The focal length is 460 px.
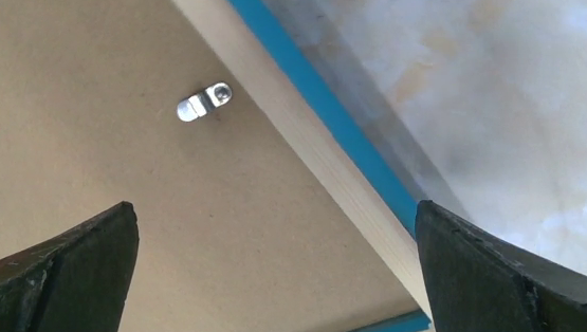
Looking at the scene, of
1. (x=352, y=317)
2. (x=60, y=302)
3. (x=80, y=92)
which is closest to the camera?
(x=60, y=302)

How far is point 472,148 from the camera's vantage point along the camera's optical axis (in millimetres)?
153

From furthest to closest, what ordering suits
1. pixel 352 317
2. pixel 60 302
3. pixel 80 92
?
pixel 352 317 > pixel 80 92 > pixel 60 302

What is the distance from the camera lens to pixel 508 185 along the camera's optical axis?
0.16 meters

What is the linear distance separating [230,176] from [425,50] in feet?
0.30

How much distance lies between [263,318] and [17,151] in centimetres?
14.4

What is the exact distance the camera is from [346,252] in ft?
0.63

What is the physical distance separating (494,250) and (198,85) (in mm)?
116

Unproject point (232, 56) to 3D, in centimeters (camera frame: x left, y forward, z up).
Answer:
(2.1, 15.5, 3.8)

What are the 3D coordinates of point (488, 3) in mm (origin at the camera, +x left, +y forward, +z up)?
(-56, 129, 47)

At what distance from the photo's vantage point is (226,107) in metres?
0.17

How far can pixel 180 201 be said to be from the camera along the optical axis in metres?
0.20

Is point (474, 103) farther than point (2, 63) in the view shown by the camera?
No

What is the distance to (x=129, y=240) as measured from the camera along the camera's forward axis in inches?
5.44

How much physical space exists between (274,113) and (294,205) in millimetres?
42

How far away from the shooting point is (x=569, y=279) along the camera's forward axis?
0.283 feet

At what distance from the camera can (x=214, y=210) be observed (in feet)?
0.66

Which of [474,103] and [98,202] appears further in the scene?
[98,202]

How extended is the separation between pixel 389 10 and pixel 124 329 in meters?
0.23

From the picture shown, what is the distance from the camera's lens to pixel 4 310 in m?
0.08

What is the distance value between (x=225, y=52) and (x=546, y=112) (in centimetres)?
10.5

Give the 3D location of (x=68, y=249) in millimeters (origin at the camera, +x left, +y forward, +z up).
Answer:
(49, 99, -18)

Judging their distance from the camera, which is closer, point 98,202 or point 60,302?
point 60,302
